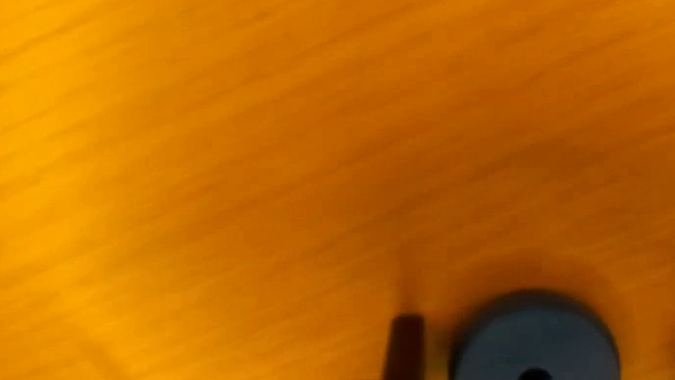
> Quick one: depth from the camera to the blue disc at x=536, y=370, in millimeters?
I'd say 158mm.
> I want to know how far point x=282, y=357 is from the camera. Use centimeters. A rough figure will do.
It's 17cm away.
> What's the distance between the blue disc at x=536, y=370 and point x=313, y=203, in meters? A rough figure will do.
Best guess: 0.06m.
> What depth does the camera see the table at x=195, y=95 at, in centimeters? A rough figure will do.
It's about 15cm away.
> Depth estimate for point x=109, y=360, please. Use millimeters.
Somewhere near 175mm.
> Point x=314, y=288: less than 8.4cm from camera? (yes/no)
no
